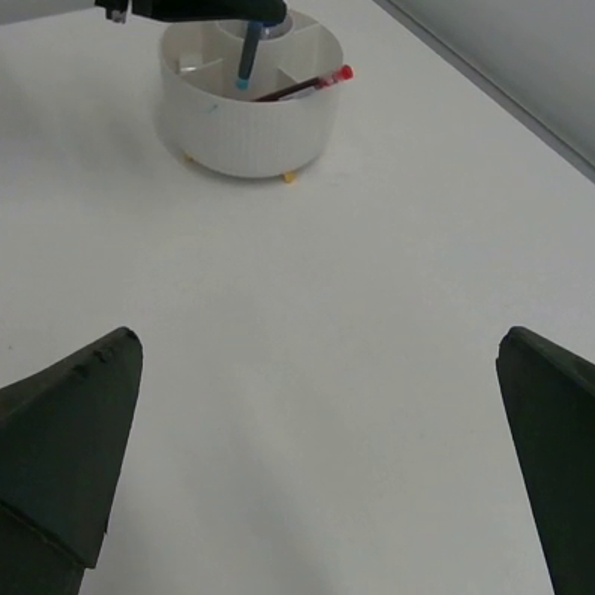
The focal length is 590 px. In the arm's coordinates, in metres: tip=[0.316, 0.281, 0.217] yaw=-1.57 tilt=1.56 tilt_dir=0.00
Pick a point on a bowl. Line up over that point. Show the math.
Bowl: at (233, 143)
Going straight down, the gripper lands at: (270, 571)
Offset right in the image: about -0.047 m
Offset up in the image: about 0.285 m
Image right, in the arm's axes = (cos(yaw), sin(yaw)) = (cos(-1.57), sin(-1.57)) = (0.001, -1.000)
Image up, in the arm's axes = (-sin(yaw), cos(yaw)) = (1.000, 0.001)
Move = offset right * image right + offset up * image up = -0.047 * (0.001, -1.000) + 0.285 * (1.000, 0.001) = (0.285, 0.047) m
New position = tip + move = (0.316, 0.281) + (0.285, 0.047) = (0.601, 0.328) m
Length of the move = sqrt(0.285^2 + 0.047^2) = 0.289 m
Lined up before the move (within 0.02 m)? 0.289 >= 0.02, so no
